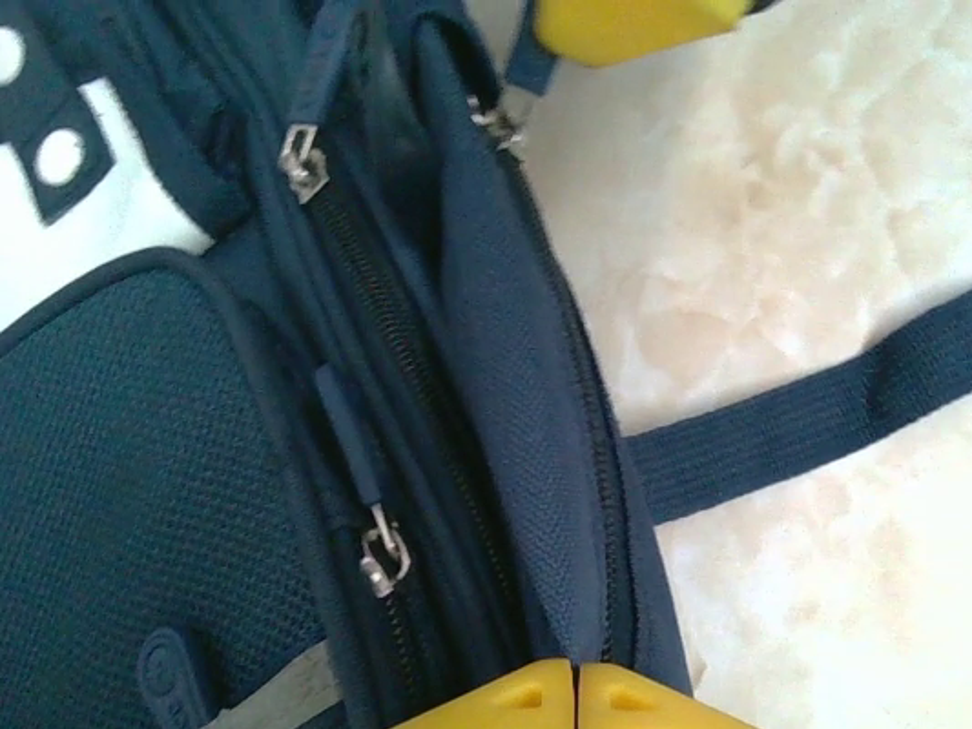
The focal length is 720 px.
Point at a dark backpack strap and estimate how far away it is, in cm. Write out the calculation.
Pixel: (706, 460)
Endpoints: (899, 329), (938, 407)
Size in the image = √((938 − 899)² + (407 − 329)²) = 87 px
True size ≈ 2.3 cm
Distance = focal length × true size ÷ size in the image = 720 × 2.3 ÷ 87 = 19.0 cm
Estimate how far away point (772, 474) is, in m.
0.19
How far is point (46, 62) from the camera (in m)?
0.17
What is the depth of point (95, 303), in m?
0.16
